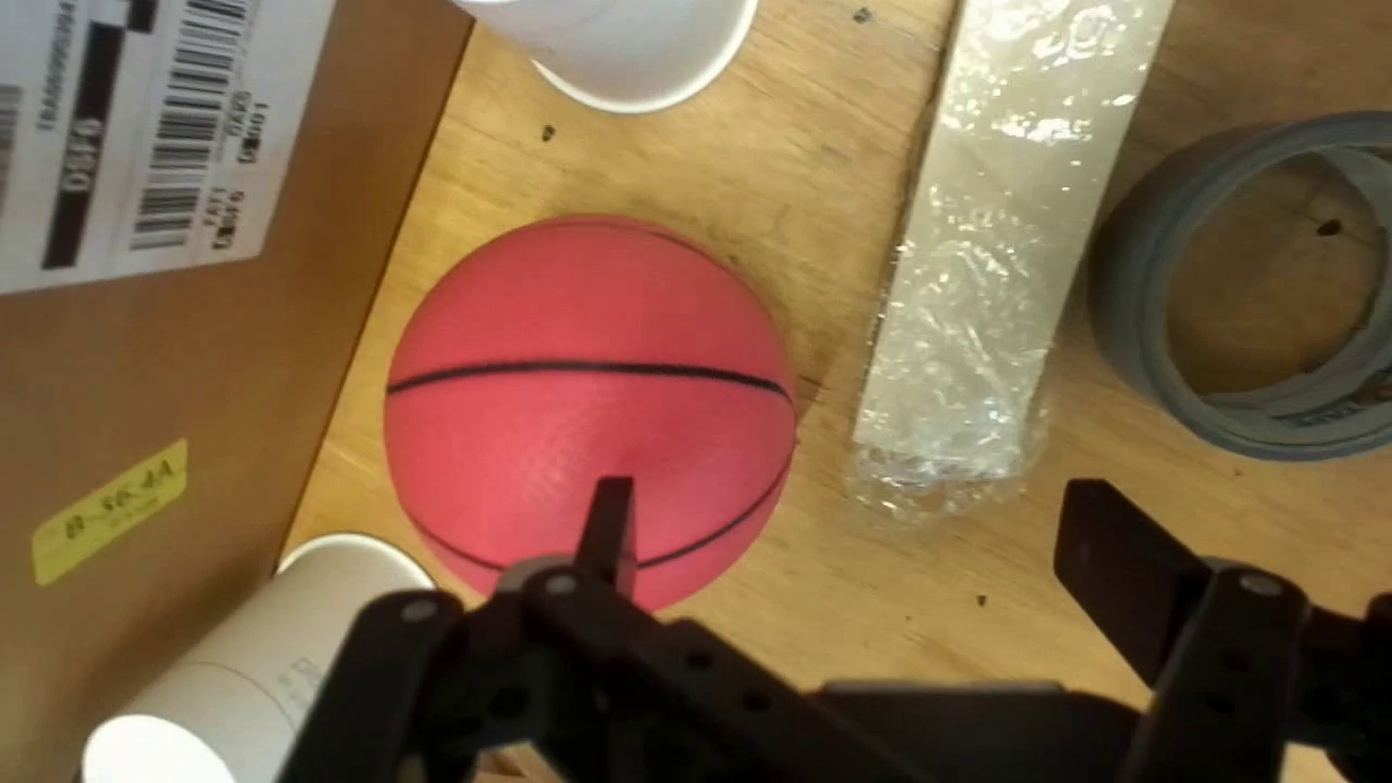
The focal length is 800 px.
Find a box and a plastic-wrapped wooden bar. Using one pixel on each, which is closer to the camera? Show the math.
Box: at (162, 371), depth ≈ 21.5 cm
Plastic-wrapped wooden bar: at (979, 272), depth ≈ 25.8 cm
Comparison: 21.5 < 25.8
Answer: box
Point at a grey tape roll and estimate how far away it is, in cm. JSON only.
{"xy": [1132, 284], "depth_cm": 22.1}
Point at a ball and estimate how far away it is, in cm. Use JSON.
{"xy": [587, 421], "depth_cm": 18.6}
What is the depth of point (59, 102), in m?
0.150
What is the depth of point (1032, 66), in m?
0.236
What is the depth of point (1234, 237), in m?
0.249
